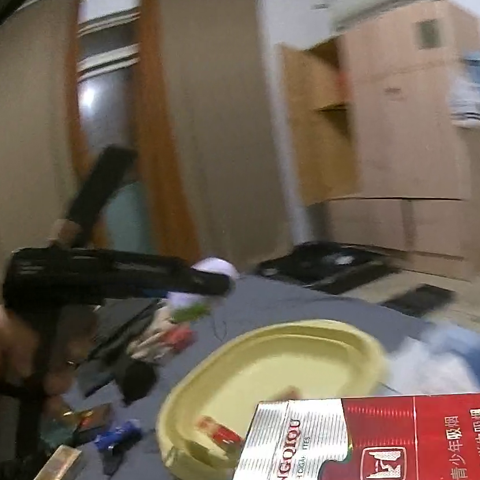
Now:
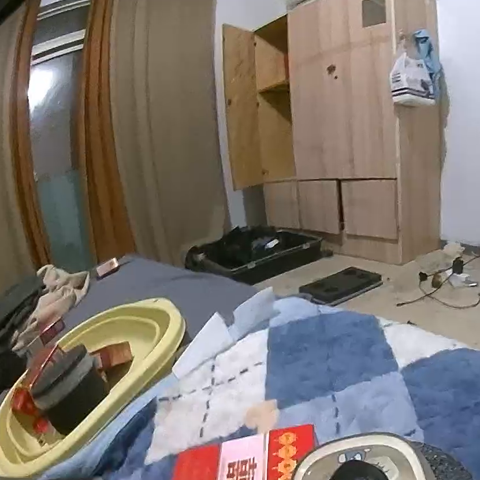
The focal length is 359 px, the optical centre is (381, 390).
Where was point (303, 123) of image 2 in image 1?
[364, 143]
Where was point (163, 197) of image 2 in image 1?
[231, 213]
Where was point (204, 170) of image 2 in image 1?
[269, 187]
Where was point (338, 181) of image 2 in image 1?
[403, 199]
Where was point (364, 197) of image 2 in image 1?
[430, 215]
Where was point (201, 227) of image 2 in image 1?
[267, 242]
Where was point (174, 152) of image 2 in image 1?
[238, 169]
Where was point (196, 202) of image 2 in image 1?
[262, 218]
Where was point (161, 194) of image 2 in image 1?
[228, 210]
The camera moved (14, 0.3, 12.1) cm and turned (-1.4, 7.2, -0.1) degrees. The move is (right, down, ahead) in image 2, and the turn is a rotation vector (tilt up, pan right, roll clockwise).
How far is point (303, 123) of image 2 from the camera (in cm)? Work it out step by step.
Same point in image 1: (364, 143)
Lens distortion: too large to triangulate
Depth by eye ≈ 155.4 cm
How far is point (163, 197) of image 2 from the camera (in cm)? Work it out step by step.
Same point in image 1: (231, 213)
Lens distortion: too large to triangulate
Depth by eye ≈ 162.7 cm
